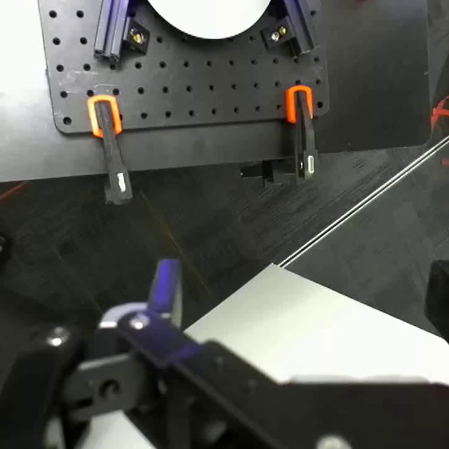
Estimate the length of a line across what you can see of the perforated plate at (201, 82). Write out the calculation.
Physical span ≈ 30.0 cm
Edge pixels: (47, 67), (324, 49)
Apparent span = √((324 − 47)² + (67 − 49)²) = 278 px
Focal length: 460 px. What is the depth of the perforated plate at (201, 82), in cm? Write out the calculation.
Depth = focal length × physical span ÷ apparent span = 460 × 30.0 ÷ 278 = 49.6 cm
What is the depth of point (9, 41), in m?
0.437
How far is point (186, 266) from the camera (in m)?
1.496
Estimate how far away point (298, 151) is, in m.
0.502
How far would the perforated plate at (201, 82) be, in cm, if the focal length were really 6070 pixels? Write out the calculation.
Depth = focal length × physical span ÷ apparent span = 6070 × 30.0 ÷ 278 = 655.0 cm
